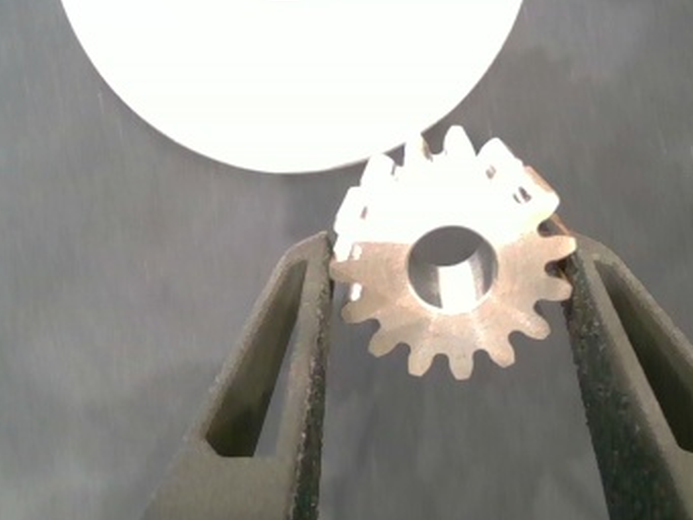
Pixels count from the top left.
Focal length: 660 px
Question: Kindly provide the distance between the held gear near (450, 281) and point (352, 222). No need to be exact.
Answer: About 2 centimeters

Question: Tell me the distance from the viewpoint to point (559, 41). No need to be exact.
Answer: About 19 centimeters

Question: Does the camera see the held gear near (450, 281) at a greater distance than point (525, 409)?
Answer: No

Question: How far is point (149, 313) from me, looking through this camera? No need to be exact.
Answer: About 21 centimeters

Question: In three-dimensional space, how far apart are point (559, 41) and point (326, 118)? No need to be exact.
Answer: About 7 centimeters

Question: Of point (419, 464) and point (352, 222), which sits deeper in the scene?
Answer: Point (419, 464)

